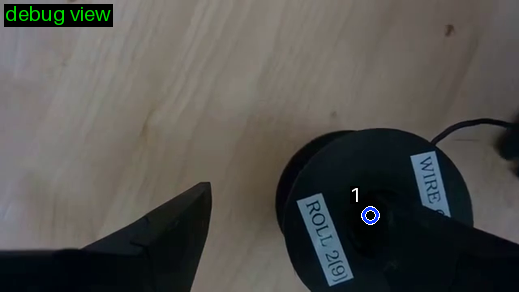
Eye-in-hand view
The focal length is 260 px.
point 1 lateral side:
right
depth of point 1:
9.1 cm
